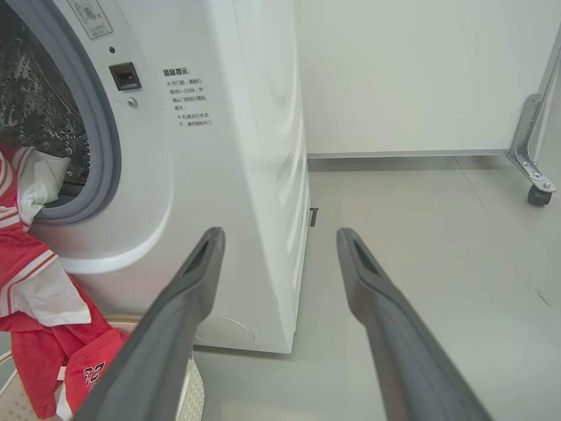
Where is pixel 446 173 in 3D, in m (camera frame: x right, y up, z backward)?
(0.505, 0.112, -0.898)

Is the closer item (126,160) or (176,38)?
(176,38)

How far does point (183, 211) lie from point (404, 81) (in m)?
0.712

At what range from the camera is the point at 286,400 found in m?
0.437

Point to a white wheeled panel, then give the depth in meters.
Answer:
[421,75], 0.756 meters

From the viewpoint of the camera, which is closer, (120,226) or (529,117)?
(120,226)

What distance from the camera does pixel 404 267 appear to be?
0.632 meters

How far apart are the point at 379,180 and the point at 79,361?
87.4 cm

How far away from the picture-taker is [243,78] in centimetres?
25.8

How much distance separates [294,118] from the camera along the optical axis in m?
0.564

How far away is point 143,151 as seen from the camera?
0.286 metres

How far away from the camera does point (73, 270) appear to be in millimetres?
394

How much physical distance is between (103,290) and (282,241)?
0.282 metres

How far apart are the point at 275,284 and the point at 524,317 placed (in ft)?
1.571

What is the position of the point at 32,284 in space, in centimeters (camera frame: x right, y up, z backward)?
(-32.9, -9.7, -34.8)

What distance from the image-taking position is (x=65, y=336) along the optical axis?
15.98 inches

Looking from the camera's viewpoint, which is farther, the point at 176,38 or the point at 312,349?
the point at 312,349

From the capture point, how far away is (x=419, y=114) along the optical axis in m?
0.809
